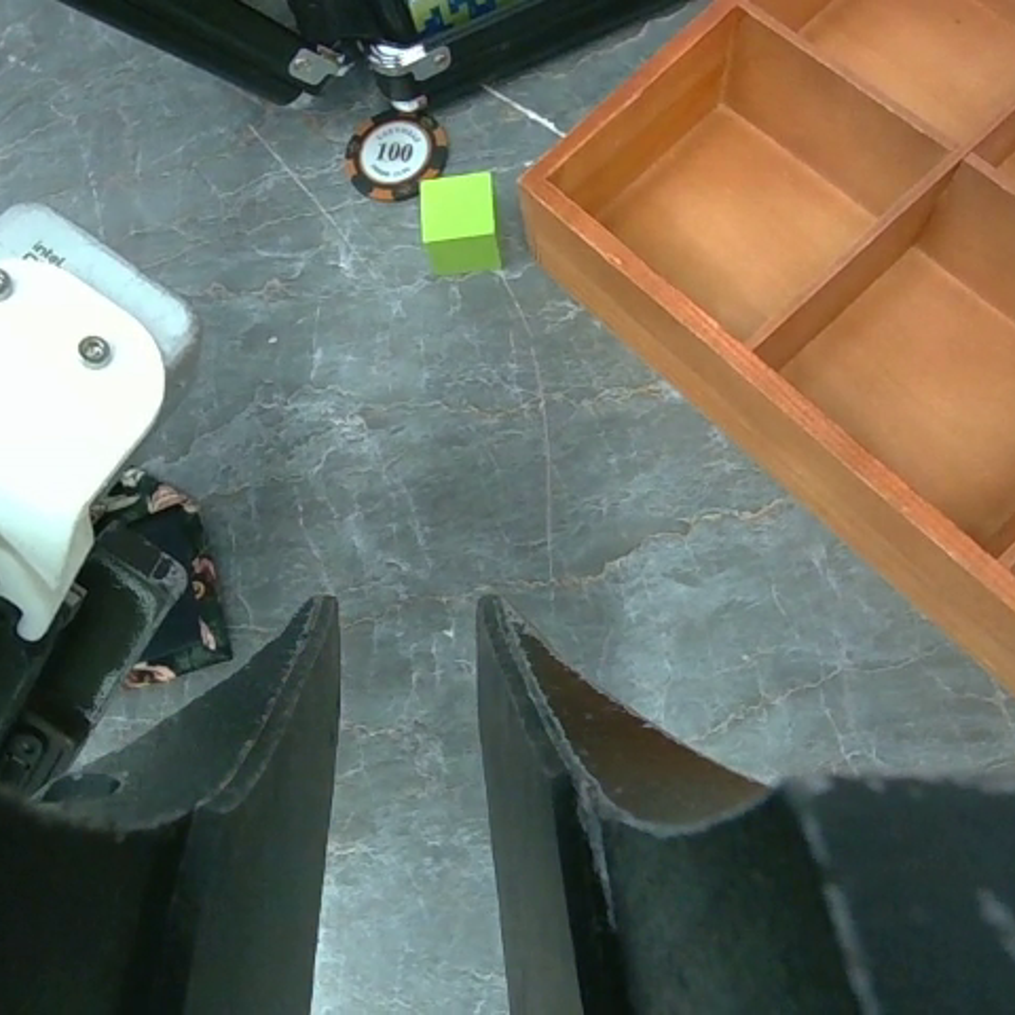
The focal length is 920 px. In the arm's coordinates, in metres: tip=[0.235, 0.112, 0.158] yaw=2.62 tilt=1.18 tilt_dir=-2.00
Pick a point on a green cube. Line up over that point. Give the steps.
Green cube: at (462, 242)
Spot straight below the gripper: (515, 692)
Offset right in the picture ~ -0.011 m
Offset up in the picture ~ 0.149 m
Picture right, in the arm's axes = (cos(yaw), sin(yaw)) = (cos(2.62), sin(2.62)) = (-0.867, 0.498)
Picture up, in the arm's axes = (-sin(yaw), cos(yaw)) = (-0.498, -0.867)
Move = offset right * picture right + offset up * picture up = -0.011 * (-0.867, 0.498) + 0.149 * (-0.498, -0.867) = (-0.065, -0.135) m
Target = tip + move = (0.235, 0.112) + (-0.065, -0.135) = (0.170, -0.023) m
Length of the move = sqrt((-0.065)**2 + (-0.135)**2) = 0.150 m
Lined up before the move (within 0.02 m)? 0.150 >= 0.02, so no
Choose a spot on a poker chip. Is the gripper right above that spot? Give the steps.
Poker chip: at (398, 146)
Spot straight below the gripper: (515, 692)
Offset right in the picture ~ -0.037 m
Offset up in the picture ~ 0.203 m
Picture right, in the arm's axes = (cos(yaw), sin(yaw)) = (cos(2.62), sin(2.62)) = (-0.867, 0.498)
Picture up, in the arm's axes = (-sin(yaw), cos(yaw)) = (-0.498, -0.867)
Move = offset right * picture right + offset up * picture up = -0.037 * (-0.867, 0.498) + 0.203 * (-0.498, -0.867) = (-0.069, -0.194) m
Target = tip + move = (0.235, 0.112) + (-0.069, -0.194) = (0.166, -0.082) m
Length of the move = sqrt((-0.069)**2 + (-0.194)**2) = 0.206 m
Lined up (within 0.02 m)? 0.206 >= 0.02, so no
